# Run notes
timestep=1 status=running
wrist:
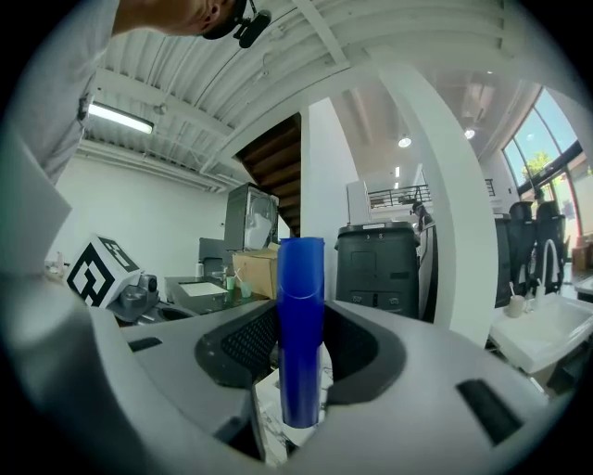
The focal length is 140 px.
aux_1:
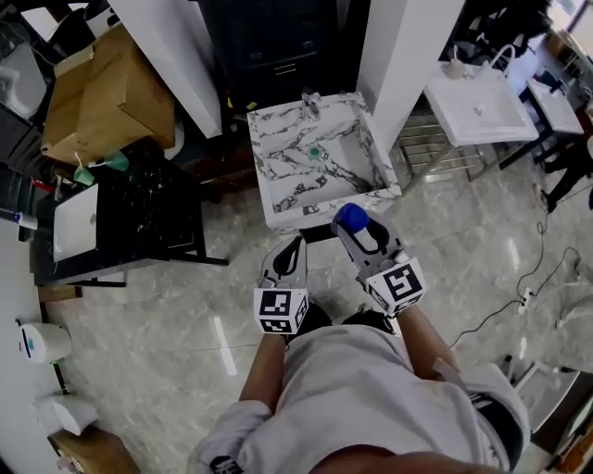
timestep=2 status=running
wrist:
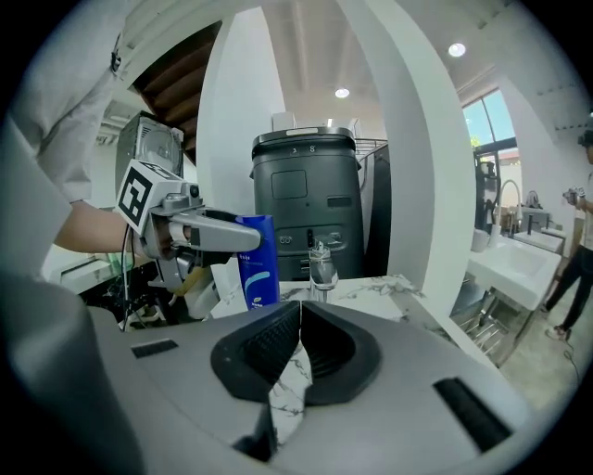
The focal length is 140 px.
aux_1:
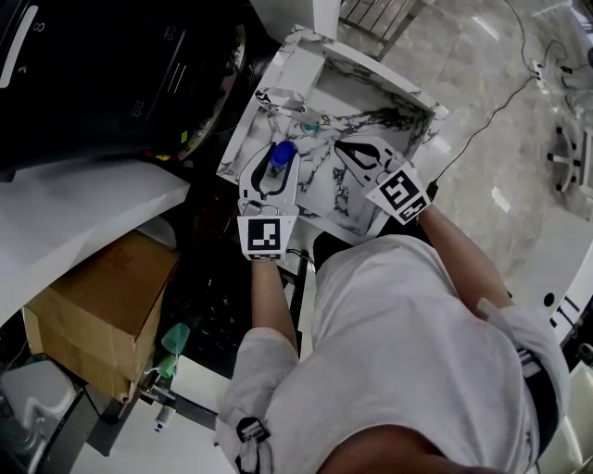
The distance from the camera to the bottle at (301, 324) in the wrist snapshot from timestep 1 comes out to 0.08 m.
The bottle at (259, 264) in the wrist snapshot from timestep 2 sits 0.16 m from the camera.
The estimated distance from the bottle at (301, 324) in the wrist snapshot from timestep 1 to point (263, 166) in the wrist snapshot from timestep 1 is 2.52 m.
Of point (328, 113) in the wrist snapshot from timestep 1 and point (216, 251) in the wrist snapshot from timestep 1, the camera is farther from point (216, 251) in the wrist snapshot from timestep 1.
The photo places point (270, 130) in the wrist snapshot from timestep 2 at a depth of 1.43 m.
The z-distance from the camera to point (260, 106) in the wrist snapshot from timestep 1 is 1.27 m.
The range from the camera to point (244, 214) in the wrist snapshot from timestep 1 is 1.57 m.
